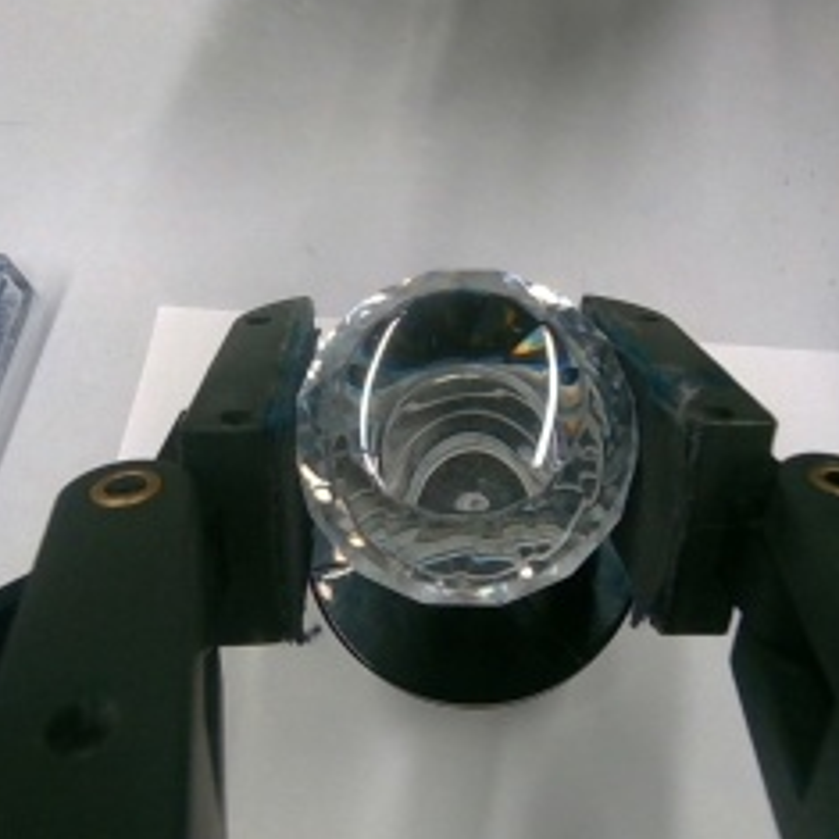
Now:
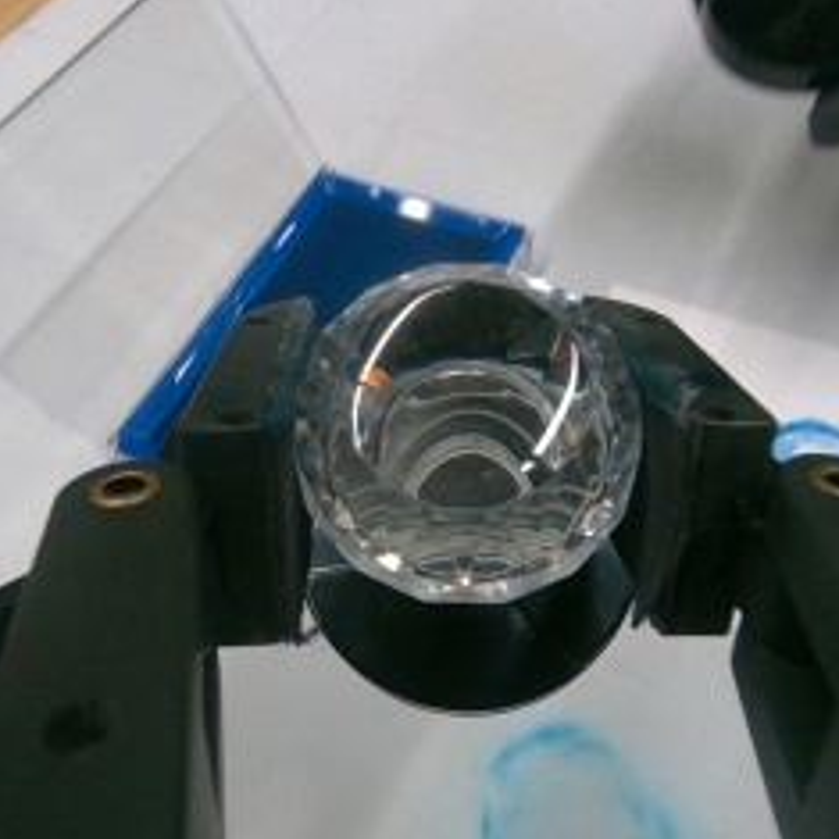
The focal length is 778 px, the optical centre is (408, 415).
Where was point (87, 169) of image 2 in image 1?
out of view
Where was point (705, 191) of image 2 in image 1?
[285, 114]
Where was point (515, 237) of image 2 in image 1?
out of view
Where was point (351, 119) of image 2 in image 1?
out of view
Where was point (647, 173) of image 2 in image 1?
[202, 104]
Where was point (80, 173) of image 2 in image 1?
out of view
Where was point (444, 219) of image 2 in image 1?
out of view
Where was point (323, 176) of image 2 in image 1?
out of view
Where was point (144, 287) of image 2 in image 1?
out of view
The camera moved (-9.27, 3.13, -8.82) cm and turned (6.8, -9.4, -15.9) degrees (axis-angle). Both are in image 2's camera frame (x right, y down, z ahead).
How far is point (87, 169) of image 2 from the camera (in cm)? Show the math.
Same point in image 1: out of view, so can't triangulate
Depth by eye ≈ 23.3 cm
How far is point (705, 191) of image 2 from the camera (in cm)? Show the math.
Same point in image 1: (285, 114)
Lens distortion: small
Without the rotation = (285, 114) rotated by (-6.8, 9.4, 15.9) degrees = (485, 212)
Disparity in x = 485 - 705 = -220 px
Pixels from centre = 485 - 408 = 77 px
Depth = (focal length × move right - pixels from centre × move ahead) / disparity = (778 × (-9.27) - 77 × (-8.82)) / (-220) = (-7212.06 - (-679.14)) / (-220) = -6532.92 / (-220) = 29.7 cm
